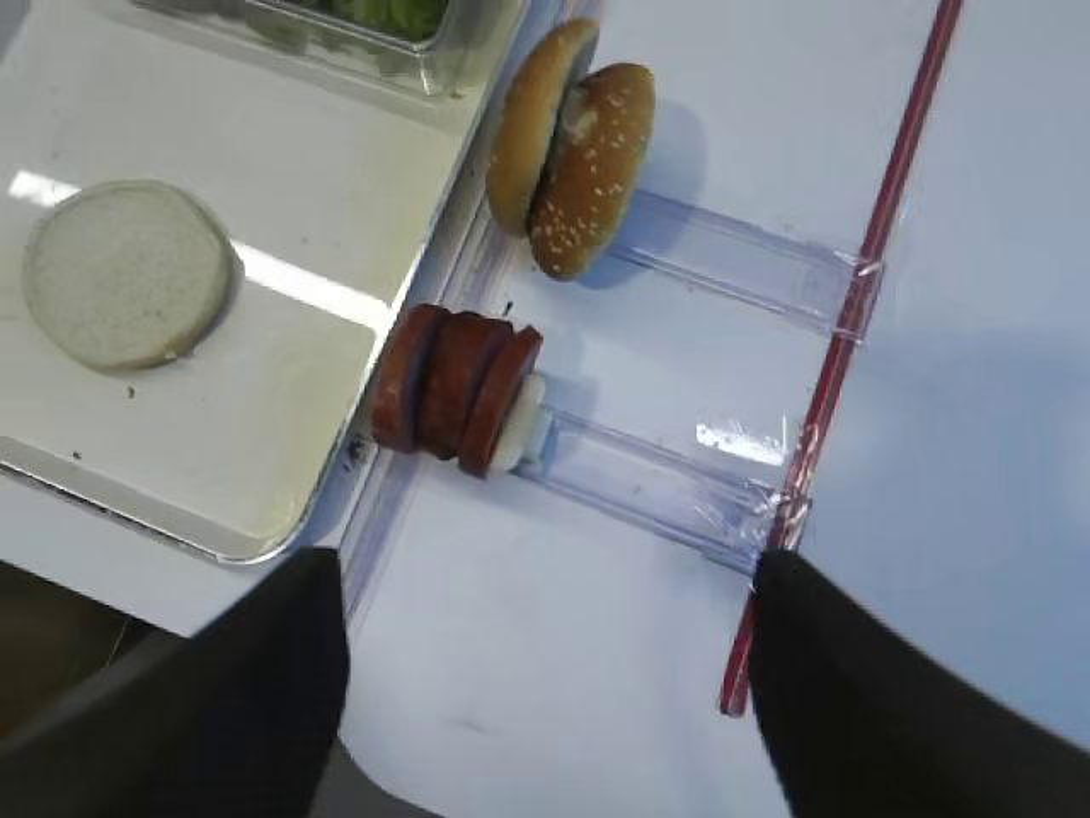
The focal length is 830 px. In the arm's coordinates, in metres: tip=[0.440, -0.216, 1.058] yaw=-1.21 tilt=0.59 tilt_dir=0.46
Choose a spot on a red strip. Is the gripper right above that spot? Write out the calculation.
Red strip: at (864, 288)
Going straight down, the gripper lands at: (579, 577)
Gap right in the image ≈ 0.132 m
Gap up in the image ≈ 0.132 m
Image right, in the arm's axes = (cos(yaw), sin(yaw)) = (cos(-1.21), sin(-1.21)) = (0.353, -0.936)
Image up, in the arm's axes = (-sin(yaw), cos(yaw)) = (0.936, 0.353)
Move = gap right × image right + gap up × image up = 0.132 × (0.353, -0.936) + 0.132 × (0.936, 0.353) = (0.170, -0.077) m
Target = tip + move = (0.440, -0.216) + (0.170, -0.077) = (0.610, -0.293) m
Length of the move = √(0.170² + (-0.077)²) = 0.187 m
Lined up (within 0.02 m)? 0.187 ≥ 0.02, so no
